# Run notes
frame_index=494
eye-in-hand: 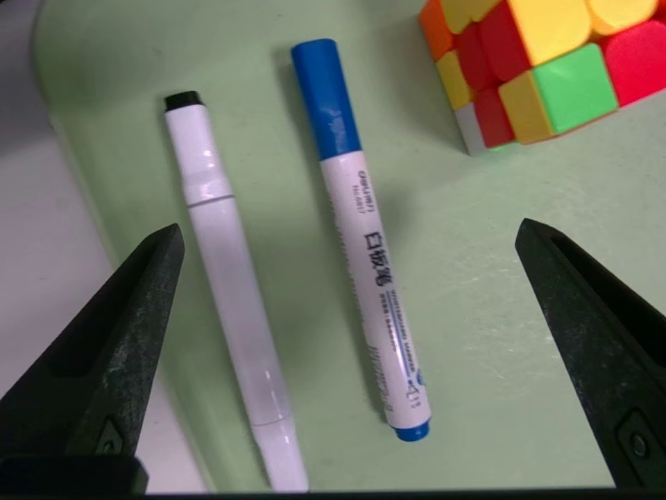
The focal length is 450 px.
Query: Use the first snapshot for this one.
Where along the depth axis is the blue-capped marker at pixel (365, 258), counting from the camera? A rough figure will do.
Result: 6 inches, roughly.
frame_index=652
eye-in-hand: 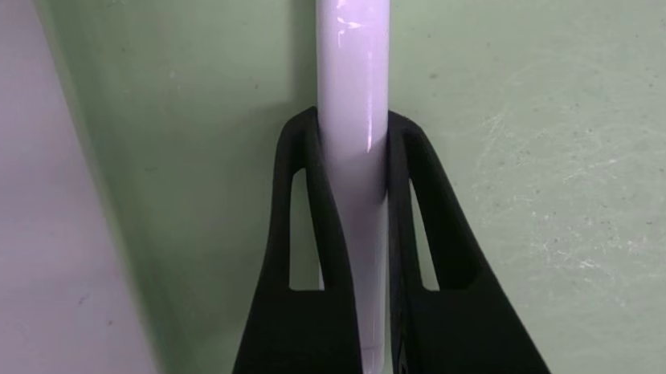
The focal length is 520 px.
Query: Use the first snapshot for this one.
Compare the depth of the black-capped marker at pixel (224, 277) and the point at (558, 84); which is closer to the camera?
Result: The point at (558, 84), by the look of it.
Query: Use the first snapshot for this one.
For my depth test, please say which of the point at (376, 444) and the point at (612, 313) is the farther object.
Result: The point at (376, 444) is more distant.
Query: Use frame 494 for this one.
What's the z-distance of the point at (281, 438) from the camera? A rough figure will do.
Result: Depth: 6 inches.
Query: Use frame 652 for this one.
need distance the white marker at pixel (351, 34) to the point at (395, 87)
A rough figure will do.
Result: About 1 inch, straight-line.
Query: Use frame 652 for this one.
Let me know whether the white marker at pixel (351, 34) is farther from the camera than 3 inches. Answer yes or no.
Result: Yes.
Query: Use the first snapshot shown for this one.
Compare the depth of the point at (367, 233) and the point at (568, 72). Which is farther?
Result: Looks like the point at (367, 233).
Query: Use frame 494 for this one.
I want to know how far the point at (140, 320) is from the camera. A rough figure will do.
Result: That's 3 inches.
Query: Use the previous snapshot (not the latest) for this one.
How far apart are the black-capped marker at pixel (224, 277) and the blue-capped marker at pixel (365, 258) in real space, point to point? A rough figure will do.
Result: That's roughly 2 inches.
